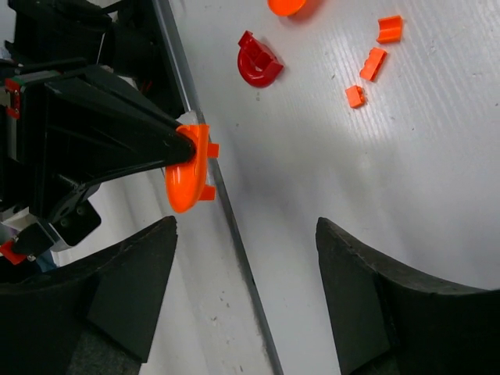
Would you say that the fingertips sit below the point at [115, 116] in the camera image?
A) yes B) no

A

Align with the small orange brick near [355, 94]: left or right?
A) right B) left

A

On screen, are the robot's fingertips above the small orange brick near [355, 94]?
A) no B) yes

A

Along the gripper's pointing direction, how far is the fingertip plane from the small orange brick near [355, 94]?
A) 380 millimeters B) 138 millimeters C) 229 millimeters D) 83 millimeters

B

